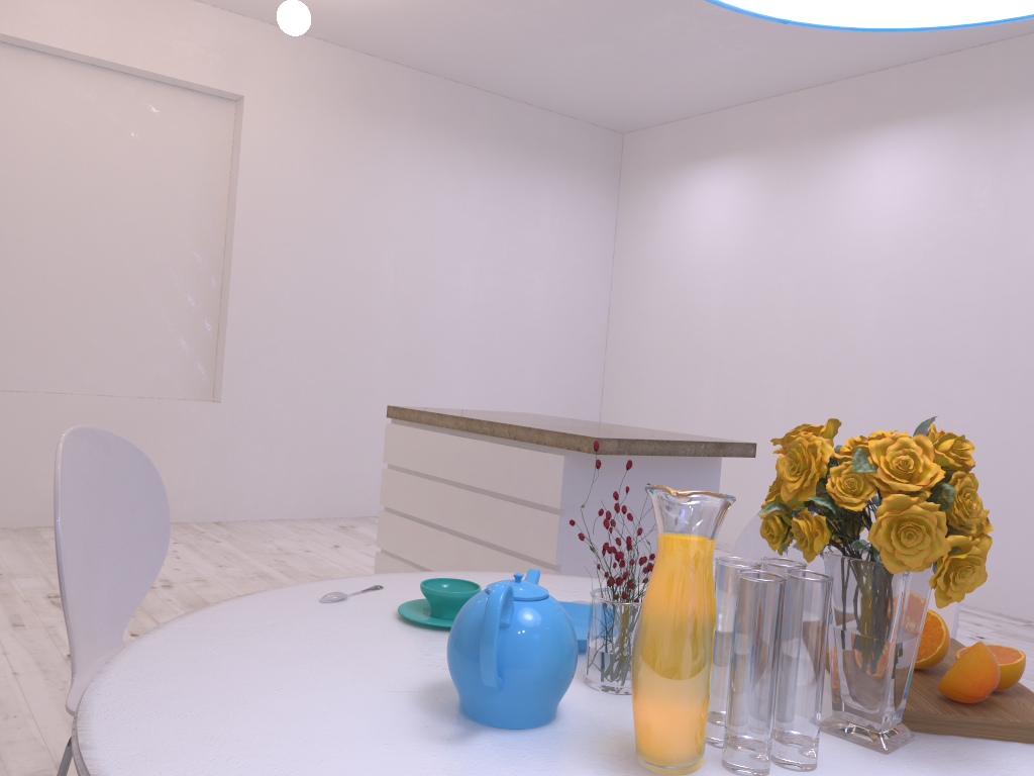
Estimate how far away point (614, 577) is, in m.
1.004
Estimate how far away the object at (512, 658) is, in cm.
94.8
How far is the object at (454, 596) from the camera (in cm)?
129.3
